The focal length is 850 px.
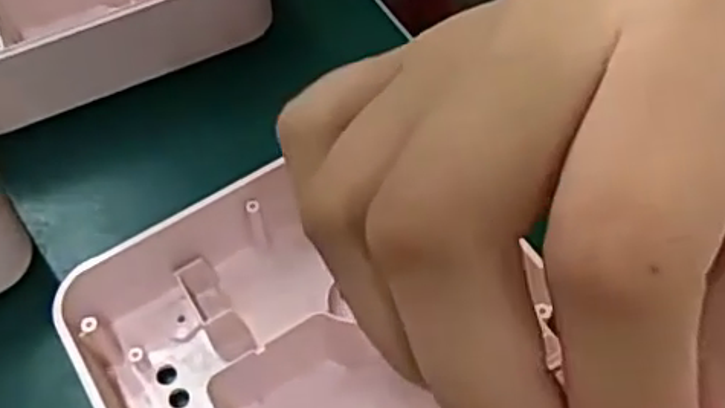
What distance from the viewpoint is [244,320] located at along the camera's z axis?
0.917ft

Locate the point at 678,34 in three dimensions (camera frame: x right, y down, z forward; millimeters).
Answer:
(39, -21, 108)

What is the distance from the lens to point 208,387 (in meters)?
0.268

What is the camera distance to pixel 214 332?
275mm

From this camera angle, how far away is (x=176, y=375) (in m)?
0.273

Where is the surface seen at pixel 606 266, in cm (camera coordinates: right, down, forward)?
(2.7, 0.7, 9.6)

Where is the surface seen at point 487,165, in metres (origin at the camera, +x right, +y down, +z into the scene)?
(0.015, -0.005, 0.104)

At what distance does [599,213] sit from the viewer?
0.324ft

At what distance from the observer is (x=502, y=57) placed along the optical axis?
0.375 feet

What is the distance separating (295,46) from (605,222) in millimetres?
261

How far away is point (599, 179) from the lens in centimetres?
10.1

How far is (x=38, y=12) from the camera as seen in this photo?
0.331m

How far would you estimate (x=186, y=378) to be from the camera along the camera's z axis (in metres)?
0.270
